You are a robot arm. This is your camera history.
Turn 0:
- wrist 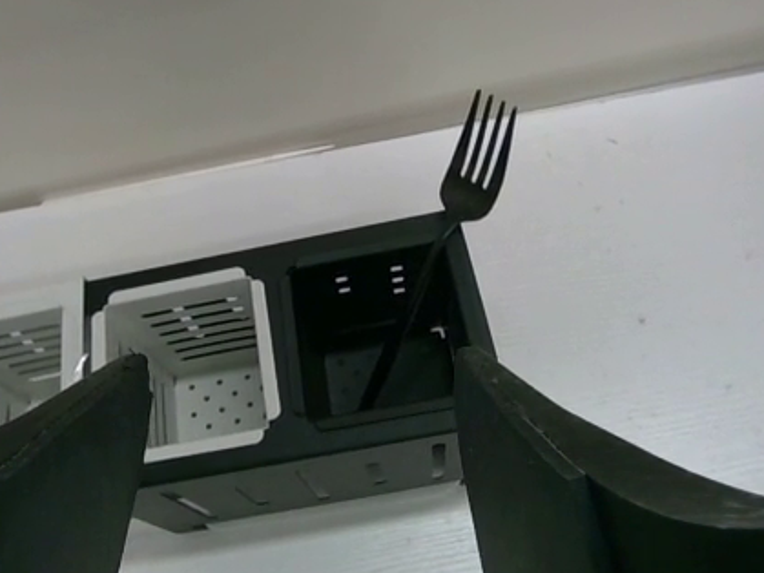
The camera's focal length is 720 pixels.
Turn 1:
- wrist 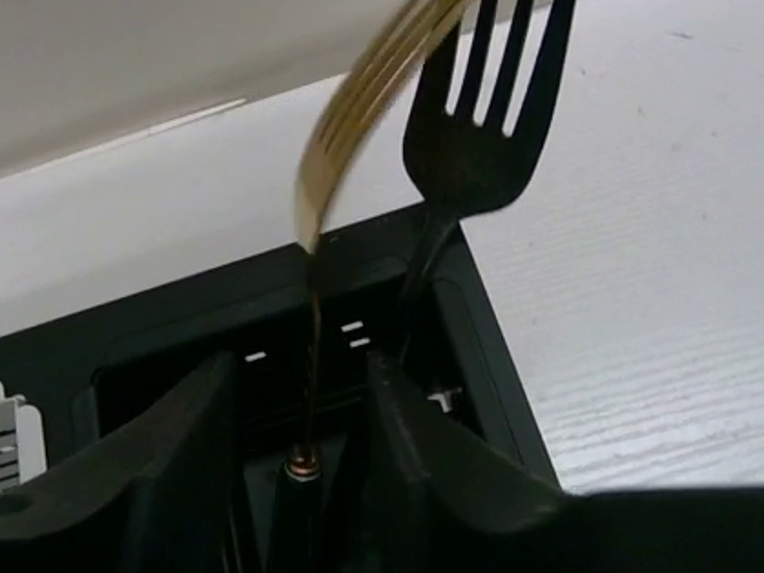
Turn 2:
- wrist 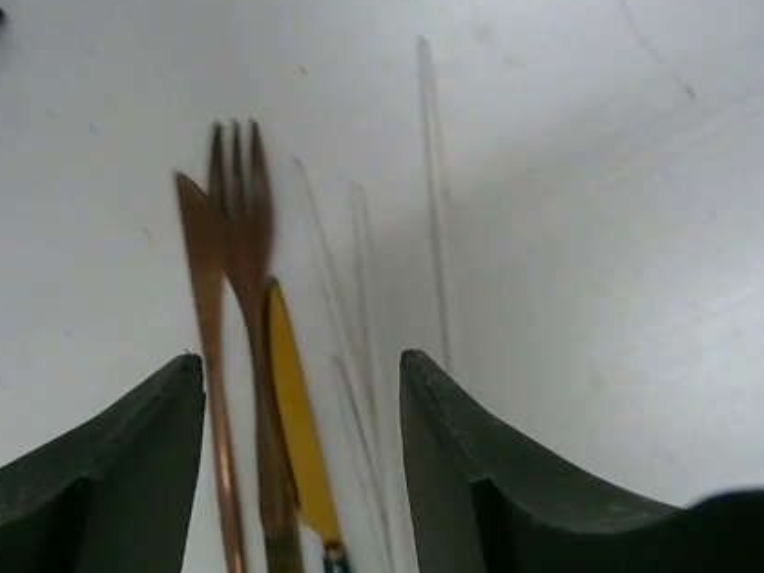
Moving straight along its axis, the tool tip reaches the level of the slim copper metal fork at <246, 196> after 4.4in.
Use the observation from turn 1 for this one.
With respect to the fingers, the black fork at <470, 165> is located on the right.
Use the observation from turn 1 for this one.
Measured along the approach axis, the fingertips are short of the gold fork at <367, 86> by 0.9in.
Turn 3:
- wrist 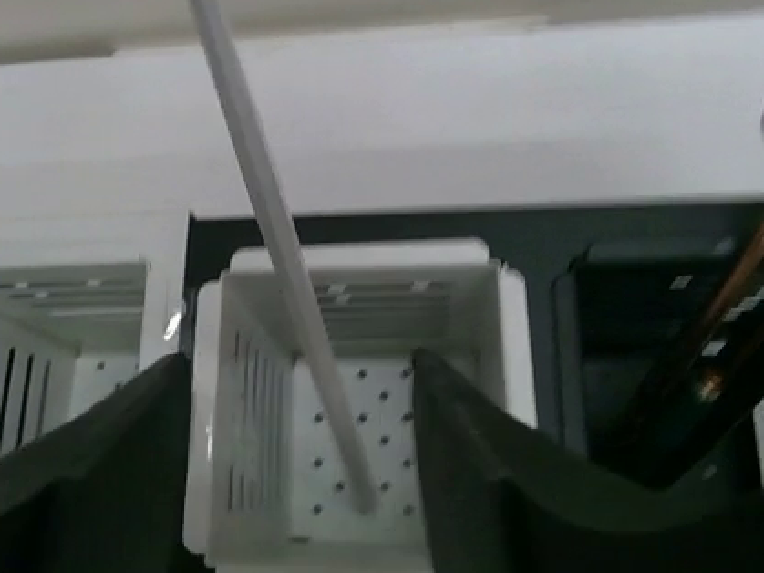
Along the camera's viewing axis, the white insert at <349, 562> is 6.8in out.
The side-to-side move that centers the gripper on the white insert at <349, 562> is 0.4in to the right.
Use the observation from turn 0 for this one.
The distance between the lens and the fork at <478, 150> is 12.4in.
